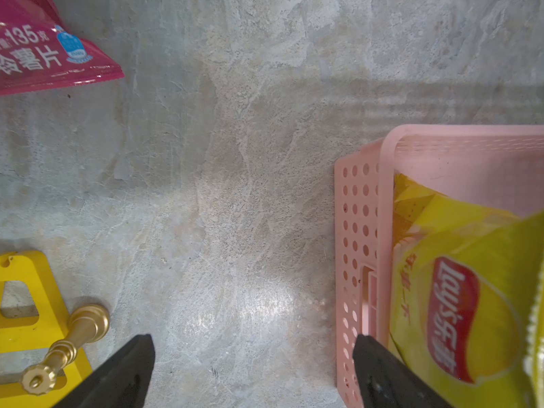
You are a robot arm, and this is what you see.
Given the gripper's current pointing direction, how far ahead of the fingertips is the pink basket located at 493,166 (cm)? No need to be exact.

Approximately 19 cm.

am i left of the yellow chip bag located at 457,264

Yes.

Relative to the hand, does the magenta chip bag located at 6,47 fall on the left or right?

Left.

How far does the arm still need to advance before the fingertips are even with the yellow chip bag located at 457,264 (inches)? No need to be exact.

Approximately 1 in.

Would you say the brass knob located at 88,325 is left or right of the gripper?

Left.

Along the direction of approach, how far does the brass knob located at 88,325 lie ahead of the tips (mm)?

Approximately 62 mm.

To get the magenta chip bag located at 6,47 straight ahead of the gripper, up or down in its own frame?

Up.

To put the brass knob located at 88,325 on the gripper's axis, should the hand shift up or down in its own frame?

Down.

